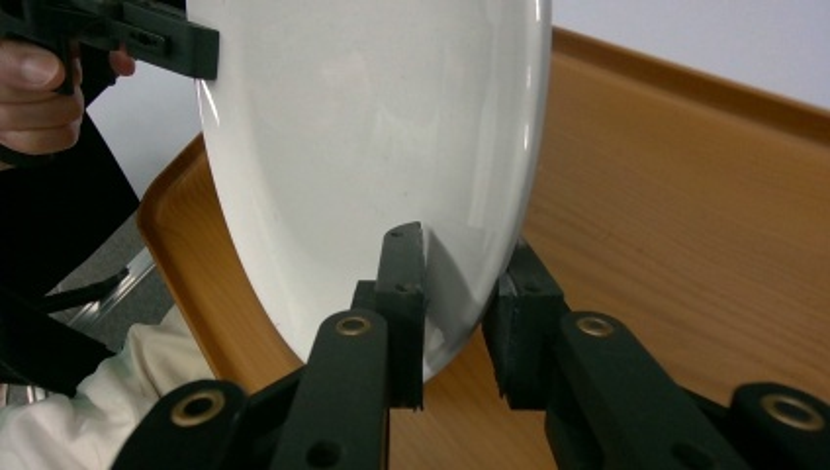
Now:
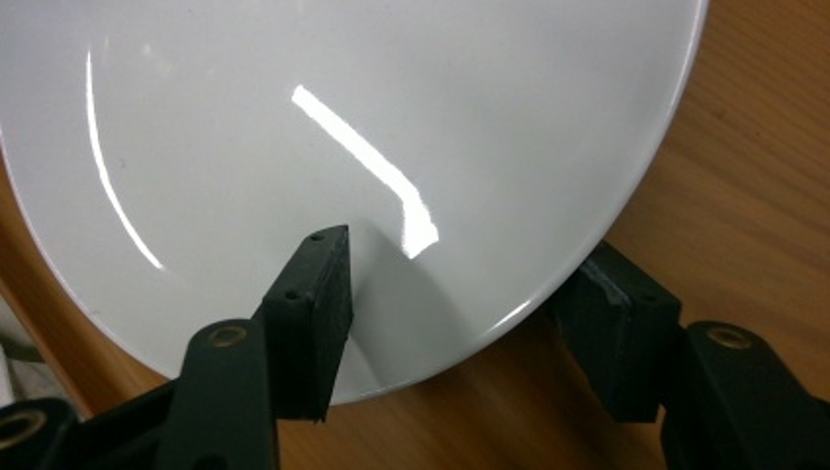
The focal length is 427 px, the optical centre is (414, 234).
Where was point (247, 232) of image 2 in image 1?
hidden
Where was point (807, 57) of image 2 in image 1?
[685, 221]
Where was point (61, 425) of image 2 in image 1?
on the gripper
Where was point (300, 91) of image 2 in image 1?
hidden
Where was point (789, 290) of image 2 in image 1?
[695, 357]
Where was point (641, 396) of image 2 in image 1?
on the gripper
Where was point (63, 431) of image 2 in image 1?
on the gripper
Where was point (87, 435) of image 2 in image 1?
on the gripper
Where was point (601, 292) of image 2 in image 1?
on the gripper
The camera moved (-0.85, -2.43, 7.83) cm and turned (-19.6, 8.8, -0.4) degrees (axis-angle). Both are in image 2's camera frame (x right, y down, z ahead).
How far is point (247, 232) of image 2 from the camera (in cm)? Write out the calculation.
In image 1: hidden, so can't triangulate
Depth ≈ 10.7 cm
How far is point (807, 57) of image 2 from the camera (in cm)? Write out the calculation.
In image 1: (685, 221)
Lens distortion: small
With the camera's turn undone = (685, 221) rotated by (19.6, -8.8, 0.4) degrees = (615, 76)
Shift in x = 615 - 807 = -192 px
Pixels from centre = 615 - 414 = 201 px
Depth = (focal length * move right - pixels from centre * move ahead) / shift = (427 * (-0.85) - 201 * 7.83) / (-192) = (-362.95 - 1573.83) / (-192) = -1936.78 / (-192) = 10.1 cm
